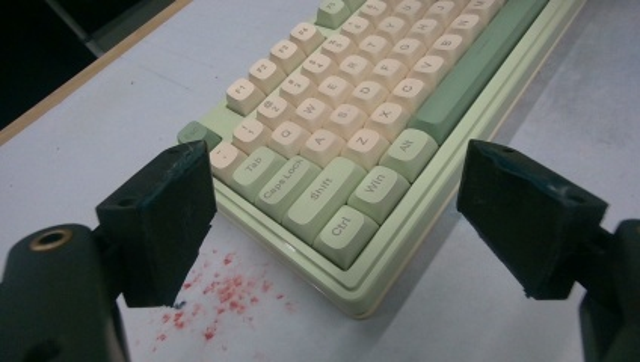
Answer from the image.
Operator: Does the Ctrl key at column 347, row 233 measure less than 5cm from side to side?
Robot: yep
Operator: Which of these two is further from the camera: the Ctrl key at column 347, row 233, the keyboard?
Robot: the keyboard
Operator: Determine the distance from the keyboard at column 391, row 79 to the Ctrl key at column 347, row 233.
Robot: approximately 8.9cm
